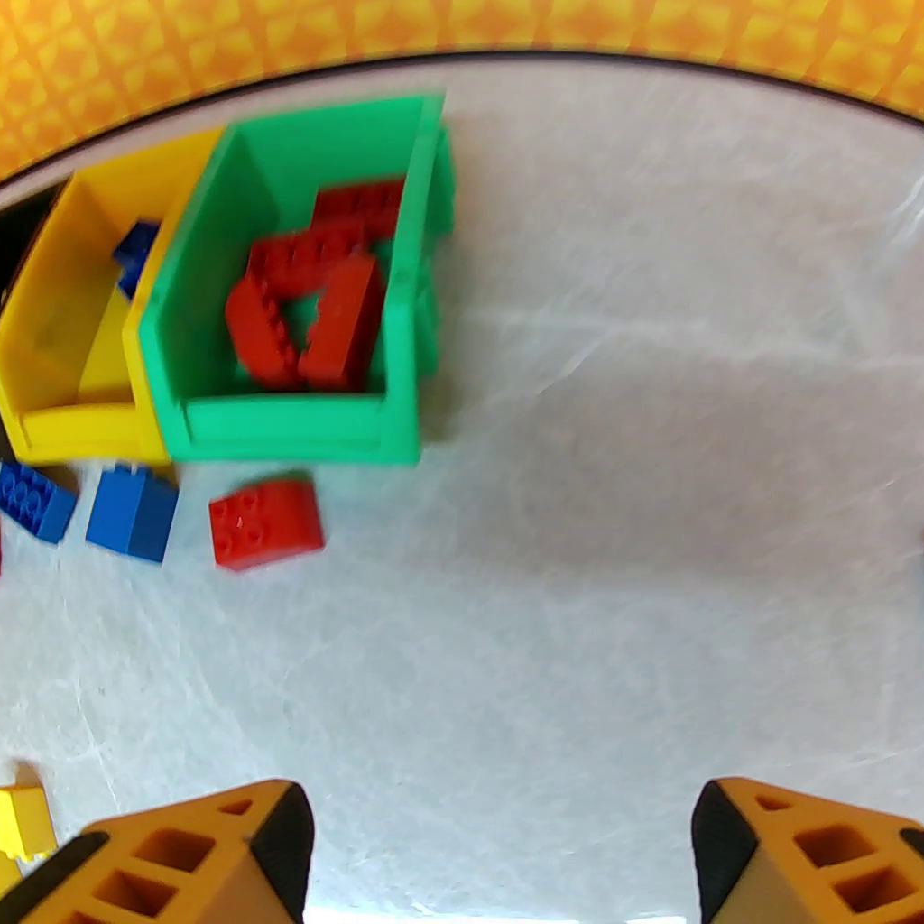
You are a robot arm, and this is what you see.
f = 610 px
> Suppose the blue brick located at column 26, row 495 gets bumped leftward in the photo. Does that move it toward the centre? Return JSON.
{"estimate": "no"}
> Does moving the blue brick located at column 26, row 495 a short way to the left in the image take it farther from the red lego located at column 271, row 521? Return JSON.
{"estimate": "yes"}
